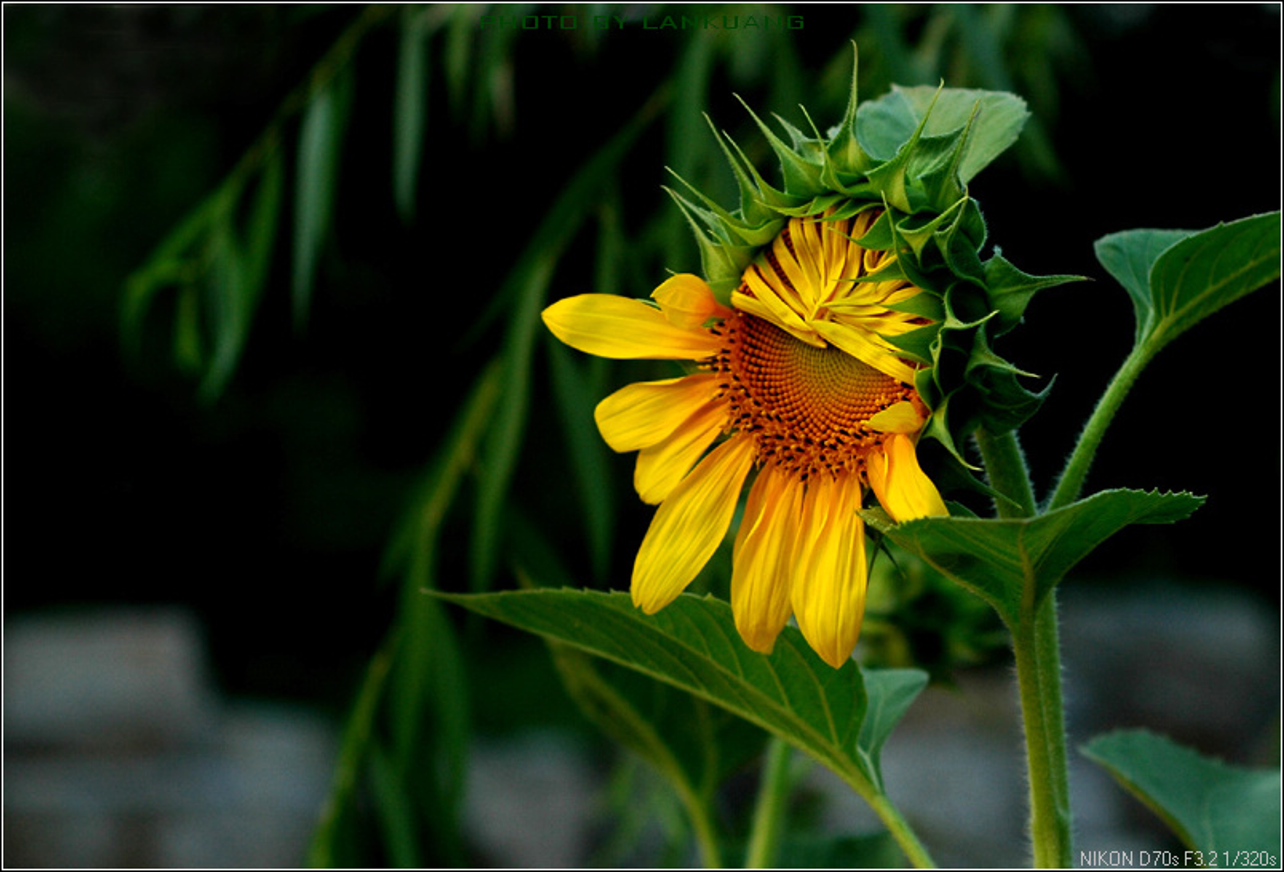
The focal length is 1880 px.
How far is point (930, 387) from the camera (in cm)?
50.5
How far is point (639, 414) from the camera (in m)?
0.56
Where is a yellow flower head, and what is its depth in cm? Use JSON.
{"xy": [818, 358], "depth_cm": 56.3}
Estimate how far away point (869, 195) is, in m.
0.52
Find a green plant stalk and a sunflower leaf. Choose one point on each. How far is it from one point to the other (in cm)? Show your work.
Green plant stalk: pixel (1034, 663), depth ≈ 56.4 cm
Sunflower leaf: pixel (725, 671), depth ≈ 60.5 cm
Offset across the image ≈ 9.1 cm
Depth offset = 60.5 - 56.4 = 4.1 cm
Straight-line distance = √(offset across the image² + depth offset²) = √(9.1² + 4.1²) = 10.0 cm
